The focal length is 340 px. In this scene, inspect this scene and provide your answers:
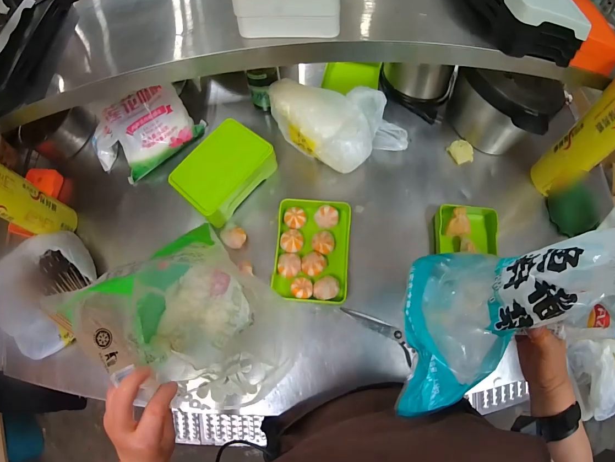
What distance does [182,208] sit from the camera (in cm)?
61.3

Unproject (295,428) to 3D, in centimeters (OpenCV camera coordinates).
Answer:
(-1.3, 26.9, 40.7)

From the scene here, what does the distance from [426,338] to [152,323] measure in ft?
1.36

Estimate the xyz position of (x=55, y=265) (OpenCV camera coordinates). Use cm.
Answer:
(-46.8, 6.6, 50.4)

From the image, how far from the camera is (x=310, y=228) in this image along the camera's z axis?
57.7cm

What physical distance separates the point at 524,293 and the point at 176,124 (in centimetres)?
59.7

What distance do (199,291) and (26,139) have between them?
2.190 ft

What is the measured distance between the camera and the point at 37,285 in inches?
18.99

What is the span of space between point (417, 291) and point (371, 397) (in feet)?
0.52

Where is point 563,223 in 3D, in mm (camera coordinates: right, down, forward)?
(540, -16, 563)

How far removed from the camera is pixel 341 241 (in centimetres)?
56.4

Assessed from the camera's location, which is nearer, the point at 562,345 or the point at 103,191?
the point at 562,345

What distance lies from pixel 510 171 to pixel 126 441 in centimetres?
79.0

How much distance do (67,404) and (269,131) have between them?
4.935 ft

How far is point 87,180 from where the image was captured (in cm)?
63.0

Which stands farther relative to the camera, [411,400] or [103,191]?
[103,191]

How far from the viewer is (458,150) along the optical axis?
0.61 metres

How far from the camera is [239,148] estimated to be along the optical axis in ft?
1.84

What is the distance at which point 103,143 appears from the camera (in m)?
0.61

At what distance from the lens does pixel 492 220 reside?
1.814 ft
